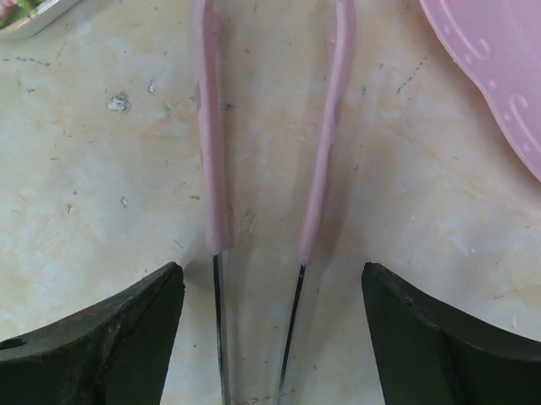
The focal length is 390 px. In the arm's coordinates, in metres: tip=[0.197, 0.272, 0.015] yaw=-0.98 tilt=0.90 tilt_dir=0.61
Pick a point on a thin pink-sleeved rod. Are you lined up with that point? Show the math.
Thin pink-sleeved rod: at (342, 44)
Going straight down, the gripper lands at: (275, 269)
Gap right in the image ~ 0.026 m
Gap up in the image ~ 0.089 m
Image right, in the arm's axes = (cos(yaw), sin(yaw)) = (cos(-0.98), sin(-0.98)) = (0.557, -0.830)
Image up, in the arm's axes = (-sin(yaw), cos(yaw)) = (0.830, 0.557)
Move = gap right * image right + gap up * image up = 0.026 * (0.557, -0.830) + 0.089 * (0.830, 0.557) = (0.088, 0.028) m
Goal = tip + move = (0.197, 0.272) + (0.088, 0.028) = (0.285, 0.300) m
Distance to move = sqrt(0.088**2 + 0.028**2) = 0.092 m
Lined up (within 0.02 m)? 0.092 >= 0.02, so no
